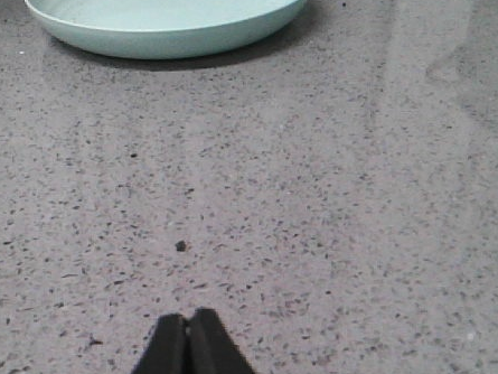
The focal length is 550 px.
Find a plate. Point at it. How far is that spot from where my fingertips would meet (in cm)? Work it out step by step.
Where the fingertips would meet: at (193, 353), depth ≈ 11.7 cm
Plate: at (144, 2), depth ≈ 42.5 cm
Ahead = object depth − fingertip depth = 42.5 − 11.7 = 30.8 cm
Right of the fingertips ≈ -3.6 cm
Down from the fingertips ≈ -18.7 cm
Total distance = √(ahead² + right² + down²) = √(30.8² + (-3.6)² + (-18.7)²) = 36.2 cm
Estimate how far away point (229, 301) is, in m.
0.181
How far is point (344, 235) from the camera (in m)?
0.205
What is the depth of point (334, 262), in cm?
19.3
